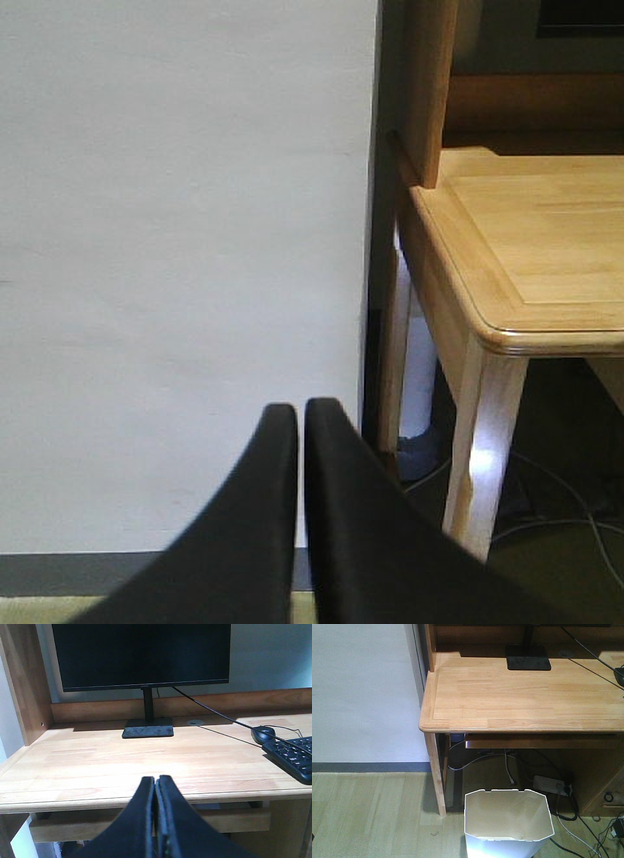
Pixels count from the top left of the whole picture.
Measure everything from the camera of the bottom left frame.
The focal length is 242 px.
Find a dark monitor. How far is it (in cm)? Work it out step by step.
Pixel: (140, 653)
Edge pixels: (61, 680), (228, 680)
Size in pixels = 228 - 61 = 167 px
True size ≈ 53.5 cm
Distance from the camera = focal length * true size / size in pixels = 242 * 53.5 / 167 = 77.5 cm
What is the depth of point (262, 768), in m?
0.578
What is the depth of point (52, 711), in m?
0.979
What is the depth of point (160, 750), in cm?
70.1
